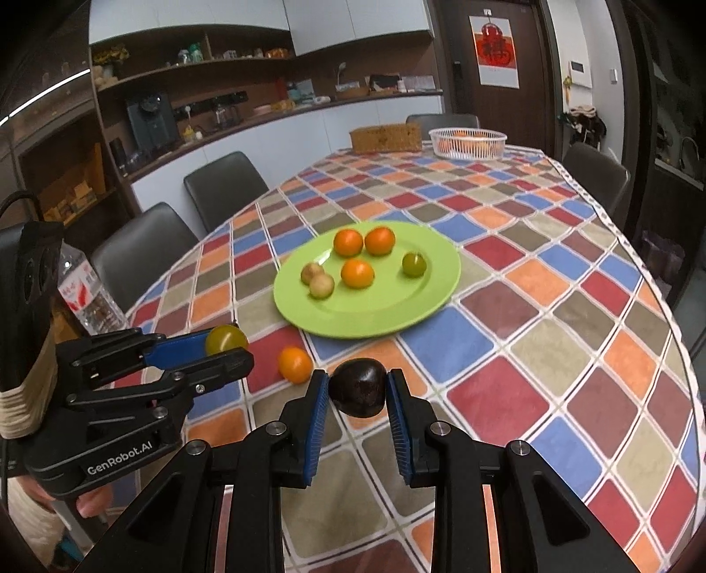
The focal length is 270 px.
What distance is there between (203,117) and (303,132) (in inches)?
27.14

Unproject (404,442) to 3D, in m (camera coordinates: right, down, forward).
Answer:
(0.014, 0.043, 0.075)

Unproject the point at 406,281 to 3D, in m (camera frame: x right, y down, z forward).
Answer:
(0.055, -0.025, 0.303)

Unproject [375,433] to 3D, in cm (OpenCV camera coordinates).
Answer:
(1.4, 9.7, 18.7)

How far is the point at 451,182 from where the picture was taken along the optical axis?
547 mm

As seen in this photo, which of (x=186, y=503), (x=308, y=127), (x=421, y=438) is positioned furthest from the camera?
(x=308, y=127)

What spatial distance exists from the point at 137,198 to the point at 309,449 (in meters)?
1.123

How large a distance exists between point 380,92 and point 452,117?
0.851m

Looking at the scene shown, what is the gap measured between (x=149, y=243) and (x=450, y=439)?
0.988 meters

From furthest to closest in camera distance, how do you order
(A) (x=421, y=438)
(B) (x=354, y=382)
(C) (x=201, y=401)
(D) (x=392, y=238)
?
1. (D) (x=392, y=238)
2. (C) (x=201, y=401)
3. (B) (x=354, y=382)
4. (A) (x=421, y=438)

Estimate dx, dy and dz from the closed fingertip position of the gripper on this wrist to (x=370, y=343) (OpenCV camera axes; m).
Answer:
(0.011, 0.000, 0.123)

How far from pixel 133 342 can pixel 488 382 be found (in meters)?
0.261

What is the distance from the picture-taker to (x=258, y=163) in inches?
49.48

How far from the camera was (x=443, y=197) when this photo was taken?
48.1 centimetres

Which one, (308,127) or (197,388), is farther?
(308,127)

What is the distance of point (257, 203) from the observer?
2.210 feet

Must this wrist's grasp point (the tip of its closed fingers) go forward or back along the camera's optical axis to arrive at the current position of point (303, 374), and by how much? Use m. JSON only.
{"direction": "forward", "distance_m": 0.092}

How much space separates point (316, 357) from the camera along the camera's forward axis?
0.823 ft

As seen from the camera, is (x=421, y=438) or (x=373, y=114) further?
(x=373, y=114)

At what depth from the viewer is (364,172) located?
27.48 inches

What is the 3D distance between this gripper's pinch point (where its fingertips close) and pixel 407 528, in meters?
0.113

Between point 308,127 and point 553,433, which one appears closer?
point 553,433

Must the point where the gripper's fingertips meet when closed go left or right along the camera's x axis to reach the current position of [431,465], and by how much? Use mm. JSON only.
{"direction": "right", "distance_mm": 20}

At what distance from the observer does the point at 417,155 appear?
0.790 m

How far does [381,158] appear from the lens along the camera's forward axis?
2.680ft

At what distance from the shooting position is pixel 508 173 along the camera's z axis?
569 mm

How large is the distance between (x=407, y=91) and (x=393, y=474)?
7.313 ft
